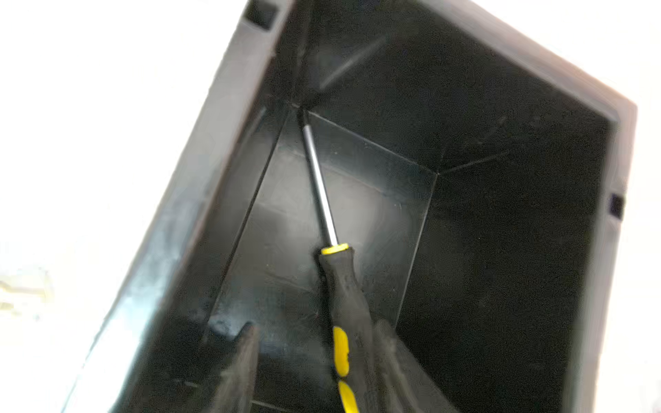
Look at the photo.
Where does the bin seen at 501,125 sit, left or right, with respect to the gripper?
right
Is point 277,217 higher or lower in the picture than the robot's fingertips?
higher
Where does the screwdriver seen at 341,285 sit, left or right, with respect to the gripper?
right
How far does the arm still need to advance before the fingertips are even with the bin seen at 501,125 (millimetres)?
27 millimetres
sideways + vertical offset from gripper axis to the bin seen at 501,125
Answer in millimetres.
67 millimetres to the right, 74 millimetres up
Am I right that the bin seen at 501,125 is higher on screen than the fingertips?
yes
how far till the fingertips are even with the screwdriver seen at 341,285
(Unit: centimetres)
3 centimetres
